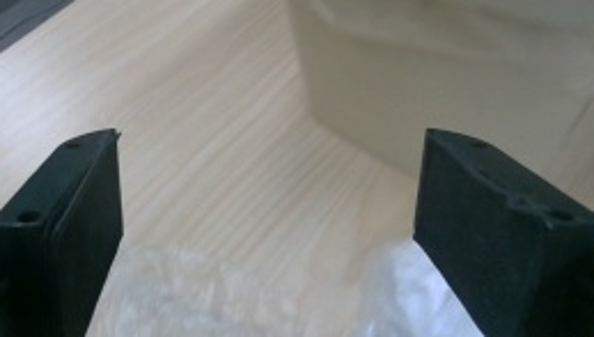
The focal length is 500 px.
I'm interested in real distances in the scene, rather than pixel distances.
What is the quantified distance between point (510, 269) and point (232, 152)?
24.9cm

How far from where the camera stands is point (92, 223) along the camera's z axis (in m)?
0.083

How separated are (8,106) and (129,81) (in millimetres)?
102

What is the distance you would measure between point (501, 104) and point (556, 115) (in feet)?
0.066

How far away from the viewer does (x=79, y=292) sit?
0.251 ft

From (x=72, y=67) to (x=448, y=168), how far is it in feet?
1.196

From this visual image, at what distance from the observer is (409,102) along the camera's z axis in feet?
0.802

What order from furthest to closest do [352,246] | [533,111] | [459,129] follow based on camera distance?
[352,246], [459,129], [533,111]

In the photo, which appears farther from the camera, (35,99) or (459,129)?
(35,99)

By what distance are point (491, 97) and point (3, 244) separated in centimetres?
19.1

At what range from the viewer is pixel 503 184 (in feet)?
0.276

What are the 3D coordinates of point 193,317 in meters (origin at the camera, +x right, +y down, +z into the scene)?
(-0.054, 0.078, 0.261)

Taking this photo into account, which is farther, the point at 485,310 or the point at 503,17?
the point at 503,17

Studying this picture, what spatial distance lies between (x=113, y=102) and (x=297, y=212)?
0.549ft

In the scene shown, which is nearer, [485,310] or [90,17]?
[485,310]

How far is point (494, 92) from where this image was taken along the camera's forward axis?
20.6cm

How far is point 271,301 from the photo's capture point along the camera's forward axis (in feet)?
0.861

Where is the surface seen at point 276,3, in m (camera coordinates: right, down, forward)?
(-0.017, -0.134, 0.396)

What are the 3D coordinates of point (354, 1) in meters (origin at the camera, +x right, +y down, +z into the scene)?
(0.023, -0.068, 0.203)

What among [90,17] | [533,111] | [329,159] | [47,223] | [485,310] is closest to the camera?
[47,223]

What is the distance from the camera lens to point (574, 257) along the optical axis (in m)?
0.074

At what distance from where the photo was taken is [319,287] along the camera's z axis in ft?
0.867

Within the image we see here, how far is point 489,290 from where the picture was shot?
0.282 ft
